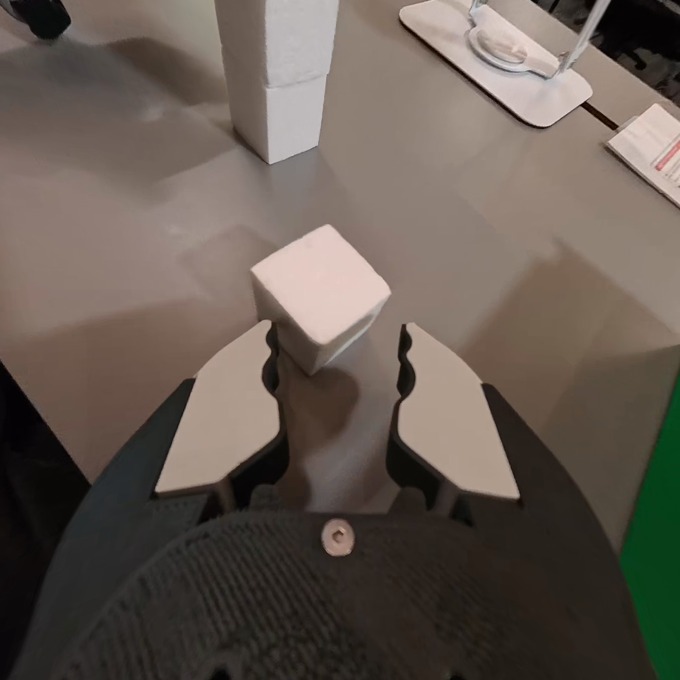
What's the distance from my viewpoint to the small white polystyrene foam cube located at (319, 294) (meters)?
~0.128 m
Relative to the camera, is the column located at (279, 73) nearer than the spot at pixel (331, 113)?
yes
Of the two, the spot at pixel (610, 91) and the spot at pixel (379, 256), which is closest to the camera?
the spot at pixel (379, 256)
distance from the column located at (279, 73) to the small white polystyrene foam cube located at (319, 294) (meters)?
~0.144 m
